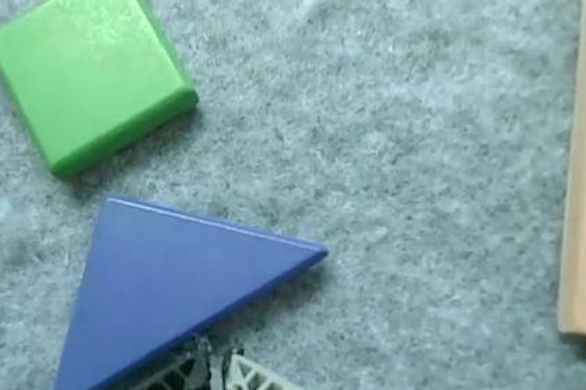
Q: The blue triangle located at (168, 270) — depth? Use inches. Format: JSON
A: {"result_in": 5.0}
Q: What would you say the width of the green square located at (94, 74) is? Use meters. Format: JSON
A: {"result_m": 0.034}
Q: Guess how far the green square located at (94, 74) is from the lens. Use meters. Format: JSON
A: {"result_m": 0.134}
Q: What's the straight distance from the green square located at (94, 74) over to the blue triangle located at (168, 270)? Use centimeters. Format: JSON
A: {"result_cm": 4.5}
